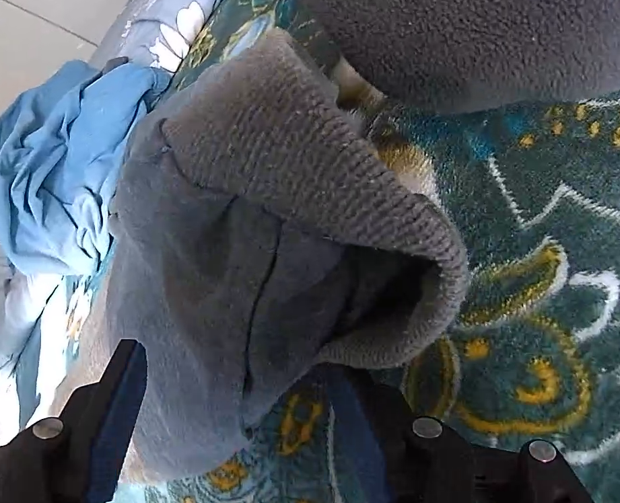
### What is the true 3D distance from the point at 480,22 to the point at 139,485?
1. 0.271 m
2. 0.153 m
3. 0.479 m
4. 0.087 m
1

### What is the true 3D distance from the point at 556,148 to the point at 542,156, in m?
0.005 m.

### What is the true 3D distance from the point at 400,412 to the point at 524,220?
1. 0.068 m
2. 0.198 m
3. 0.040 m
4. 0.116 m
1

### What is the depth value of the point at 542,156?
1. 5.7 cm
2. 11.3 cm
2

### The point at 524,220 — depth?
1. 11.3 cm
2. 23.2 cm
1

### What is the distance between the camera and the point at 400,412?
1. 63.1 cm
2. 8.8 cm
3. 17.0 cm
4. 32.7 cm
2

